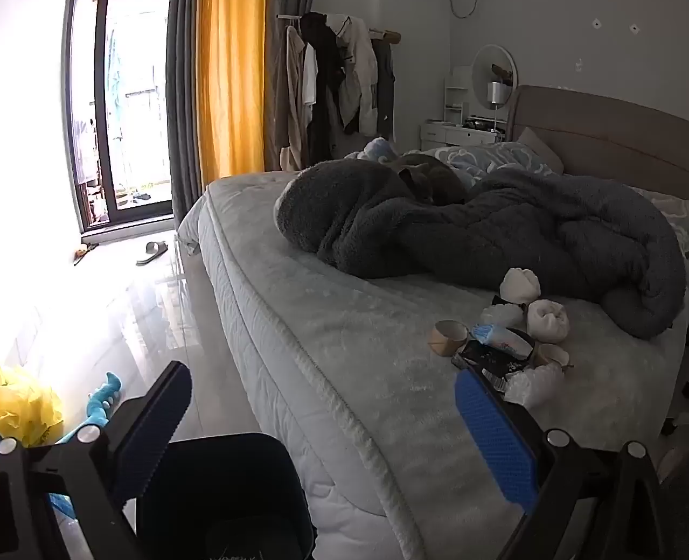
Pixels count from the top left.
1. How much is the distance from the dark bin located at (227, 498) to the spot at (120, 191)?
~222.8 cm
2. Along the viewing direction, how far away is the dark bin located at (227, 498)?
~46.2 cm
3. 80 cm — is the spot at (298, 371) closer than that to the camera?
Yep
